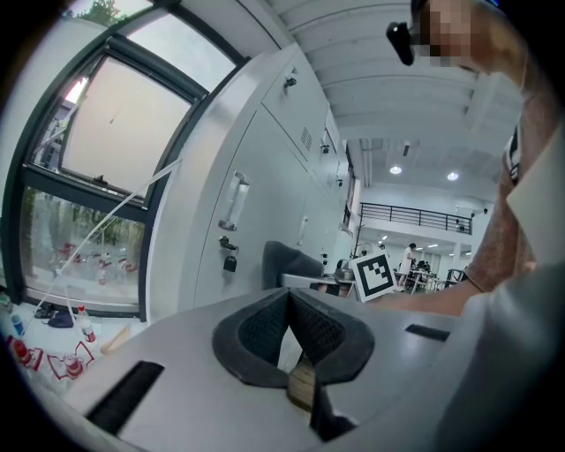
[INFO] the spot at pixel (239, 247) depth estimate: 10.3 in
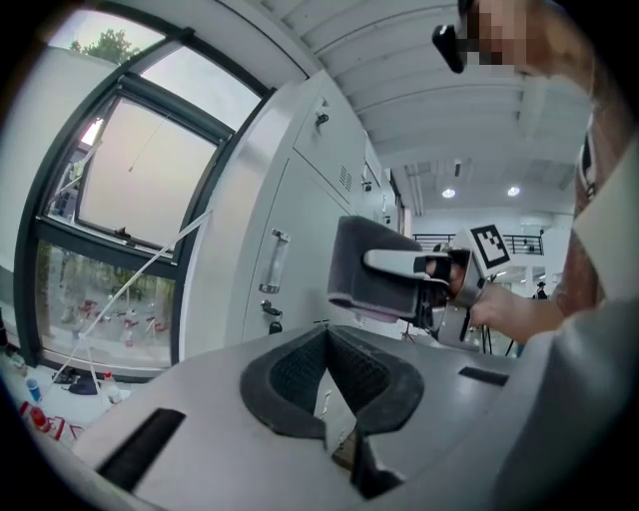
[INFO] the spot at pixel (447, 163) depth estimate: 134.0 in
